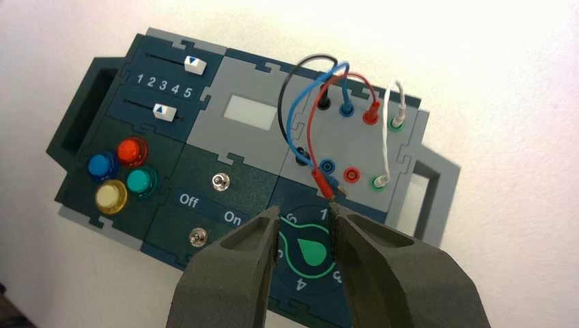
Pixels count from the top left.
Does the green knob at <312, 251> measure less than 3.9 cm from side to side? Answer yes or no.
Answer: Yes
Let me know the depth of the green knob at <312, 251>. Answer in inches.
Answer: Maybe 8.9 in.
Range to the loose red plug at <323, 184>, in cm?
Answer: I'd say 23.6 cm.
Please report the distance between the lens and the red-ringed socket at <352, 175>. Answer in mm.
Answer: Looks like 254 mm.
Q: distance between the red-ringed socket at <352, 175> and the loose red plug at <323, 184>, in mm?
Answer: 34 mm or so.
